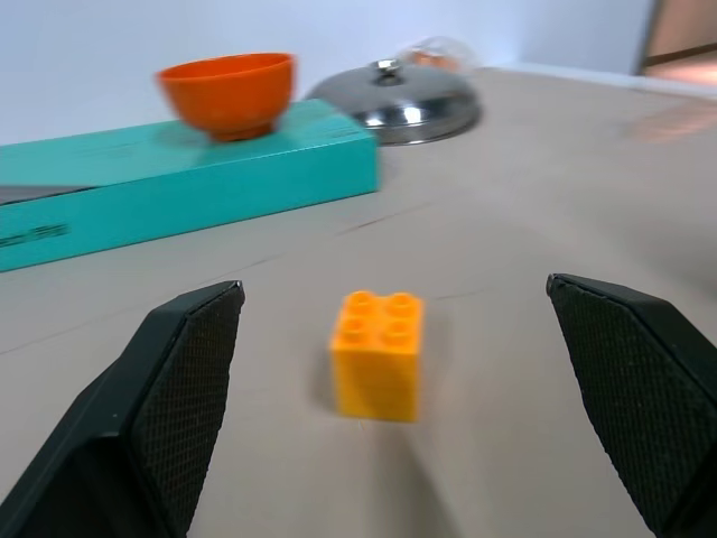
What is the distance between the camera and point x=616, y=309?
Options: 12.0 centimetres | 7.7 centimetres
7.7 centimetres
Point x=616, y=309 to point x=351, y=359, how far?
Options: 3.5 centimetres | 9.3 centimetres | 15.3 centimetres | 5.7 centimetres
9.3 centimetres
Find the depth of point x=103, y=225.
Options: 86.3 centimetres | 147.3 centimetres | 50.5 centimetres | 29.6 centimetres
29.6 centimetres
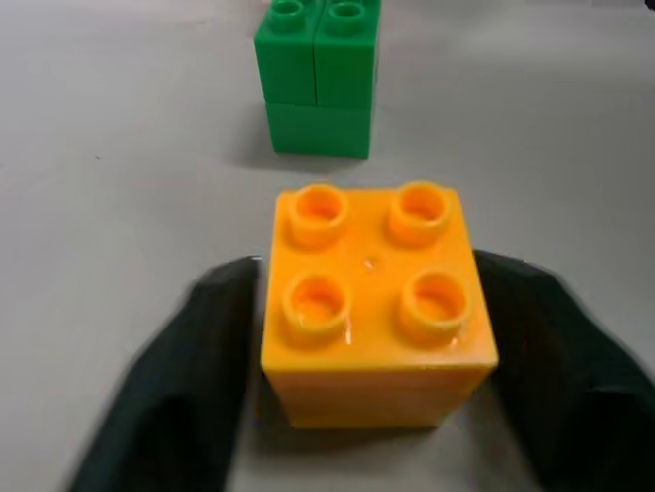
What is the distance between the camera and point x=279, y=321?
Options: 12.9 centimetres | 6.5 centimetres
6.5 centimetres
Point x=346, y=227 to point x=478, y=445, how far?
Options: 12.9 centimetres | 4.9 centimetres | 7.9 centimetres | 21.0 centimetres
4.9 centimetres
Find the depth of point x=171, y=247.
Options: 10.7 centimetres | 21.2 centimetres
10.7 centimetres
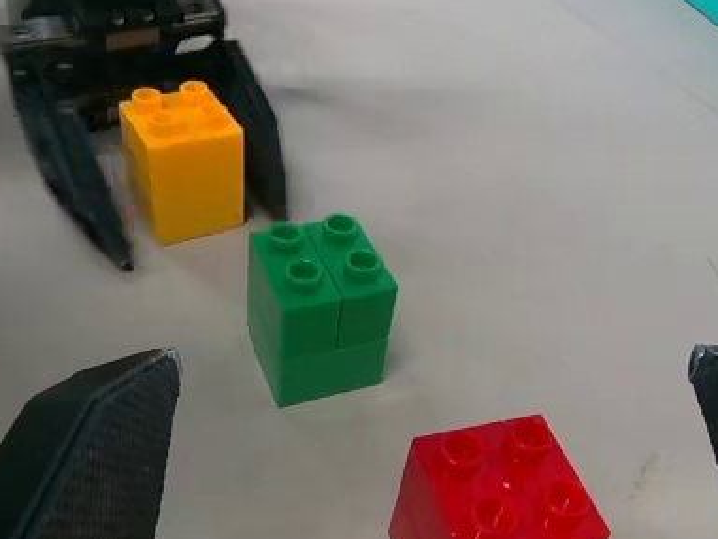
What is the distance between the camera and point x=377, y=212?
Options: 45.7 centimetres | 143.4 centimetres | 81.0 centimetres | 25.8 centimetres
25.8 centimetres
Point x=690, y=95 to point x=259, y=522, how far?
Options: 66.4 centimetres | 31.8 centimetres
31.8 centimetres
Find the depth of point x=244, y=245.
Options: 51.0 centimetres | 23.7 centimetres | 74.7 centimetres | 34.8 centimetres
23.7 centimetres
